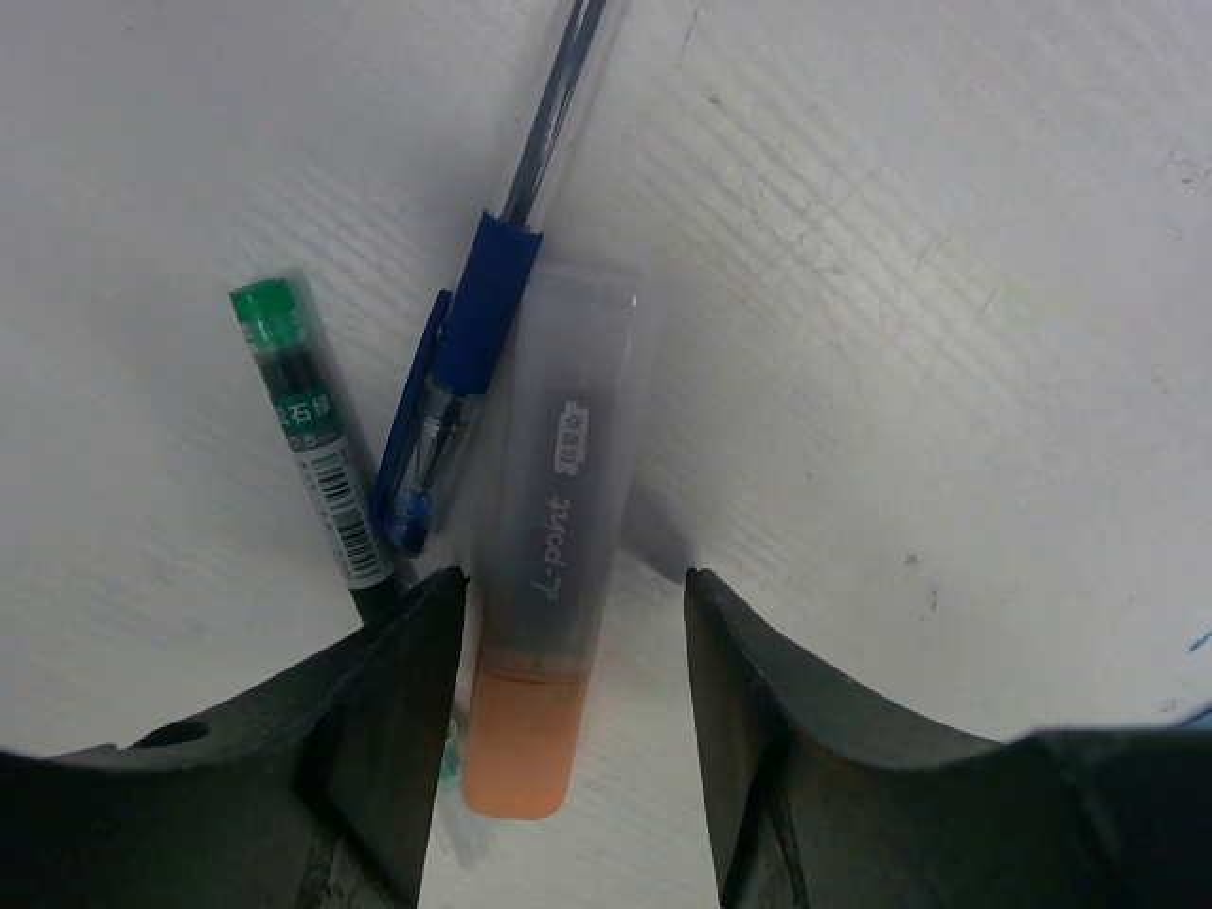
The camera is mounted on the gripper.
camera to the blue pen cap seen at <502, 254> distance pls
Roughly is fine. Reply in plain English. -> The blue pen cap seen at <502, 254> has a depth from the camera of 12 cm.
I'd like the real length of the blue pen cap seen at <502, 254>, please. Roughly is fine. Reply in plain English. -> The length of the blue pen cap seen at <502, 254> is about 3 cm.
